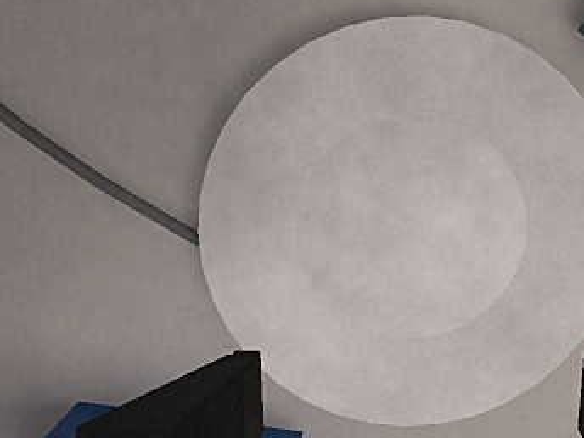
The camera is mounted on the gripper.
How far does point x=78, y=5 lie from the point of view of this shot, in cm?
Around 23.2 centimetres.
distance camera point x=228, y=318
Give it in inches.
Around 9.6 inches.
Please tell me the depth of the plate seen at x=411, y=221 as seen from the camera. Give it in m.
Around 0.227 metres.
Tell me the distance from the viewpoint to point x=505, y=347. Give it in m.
Around 0.229 metres.
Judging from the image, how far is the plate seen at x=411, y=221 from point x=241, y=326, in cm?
Around 9.2 centimetres.
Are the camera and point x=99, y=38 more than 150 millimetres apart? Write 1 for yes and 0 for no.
1
